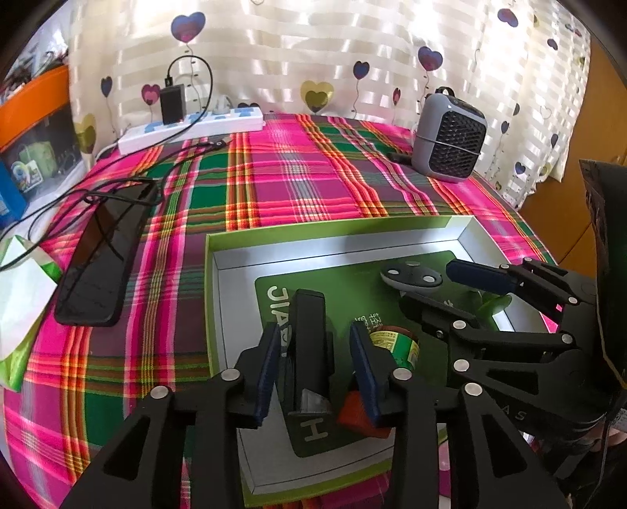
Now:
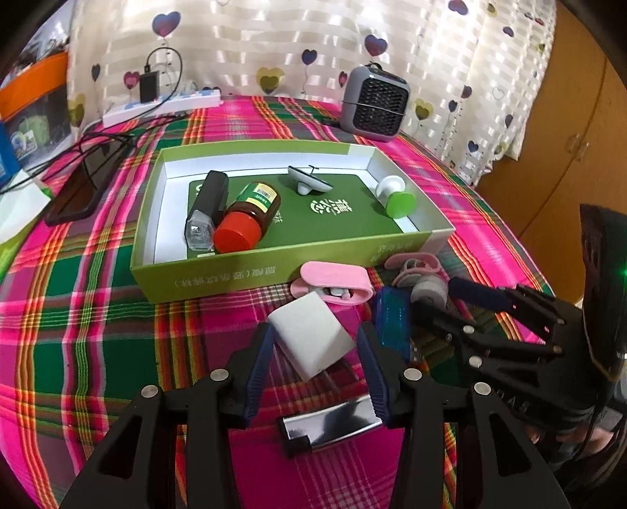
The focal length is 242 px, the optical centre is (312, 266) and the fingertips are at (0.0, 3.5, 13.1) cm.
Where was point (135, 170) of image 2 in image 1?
[167, 243]
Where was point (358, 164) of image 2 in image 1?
[451, 234]
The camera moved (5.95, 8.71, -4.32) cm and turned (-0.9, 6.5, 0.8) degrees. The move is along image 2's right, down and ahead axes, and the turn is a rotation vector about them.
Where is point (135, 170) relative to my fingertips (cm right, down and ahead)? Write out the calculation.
In image 1: (167, 243)
Lens distortion: too large to triangulate
Depth ≈ 19.9 cm
Right of the camera ≈ -19.6 cm
Down from the camera ≈ -10.5 cm
From the fingertips = (right, down, depth) - fingertips = (-19.6, -10.5, 19.9) - (0.0, 3.5, 13.1) = (-19.6, -14.0, 6.8) cm
Between the fingers? no
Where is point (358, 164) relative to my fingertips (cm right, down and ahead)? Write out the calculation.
In image 1: (451, 234)
Lens distortion: too large to triangulate
Depth ≈ 27.1 cm
Right of the camera ≈ 5.5 cm
Down from the camera ≈ -12.3 cm
From the fingertips = (right, down, depth) - fingertips = (5.5, -12.3, 27.1) - (0.0, 3.5, 13.1) = (5.5, -15.8, 14.0) cm
Between the fingers? no
